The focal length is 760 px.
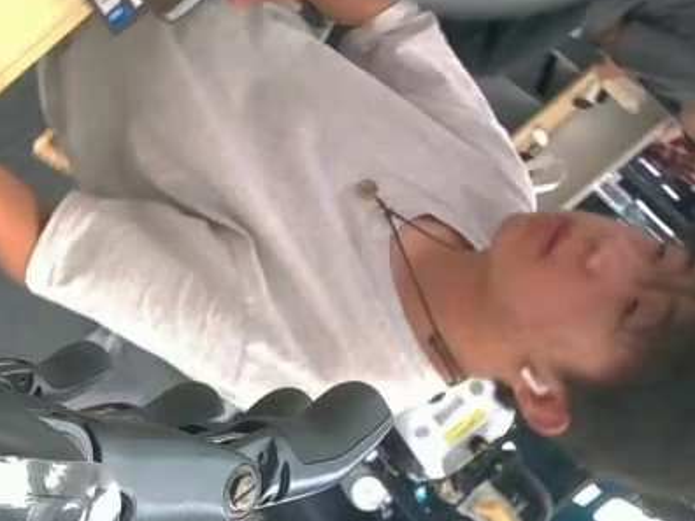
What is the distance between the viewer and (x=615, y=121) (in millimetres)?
2909

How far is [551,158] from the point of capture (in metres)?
2.923

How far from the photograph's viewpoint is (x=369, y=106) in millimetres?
684

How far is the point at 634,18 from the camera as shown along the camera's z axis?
7.815ft

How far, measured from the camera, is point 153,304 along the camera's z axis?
561mm

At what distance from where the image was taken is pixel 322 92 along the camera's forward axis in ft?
2.196

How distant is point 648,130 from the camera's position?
2904 mm

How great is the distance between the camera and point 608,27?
8.016 feet
